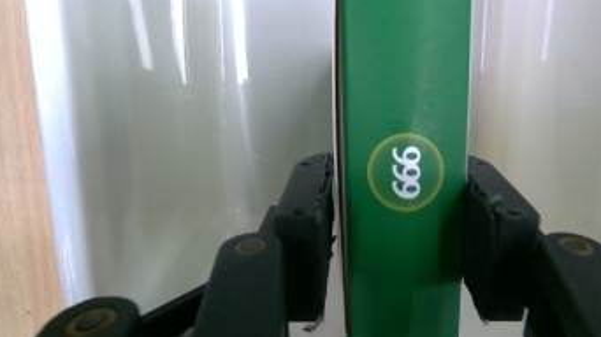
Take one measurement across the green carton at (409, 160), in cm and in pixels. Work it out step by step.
True span ≈ 2.7 cm
Opposite edges: (340, 160), (464, 160)
Apparent span = 464 - 340 = 124 px
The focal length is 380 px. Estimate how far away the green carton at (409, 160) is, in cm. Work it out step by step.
Depth = focal length * true span / apparent span = 380 * 2.7 / 124 = 8.3 cm
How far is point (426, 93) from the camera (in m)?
0.080
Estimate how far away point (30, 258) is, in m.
0.210
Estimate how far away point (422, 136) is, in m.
0.081
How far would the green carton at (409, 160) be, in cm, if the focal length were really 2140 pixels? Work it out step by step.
Depth = focal length * true span / apparent span = 2140 * 2.7 / 124 = 46.6 cm
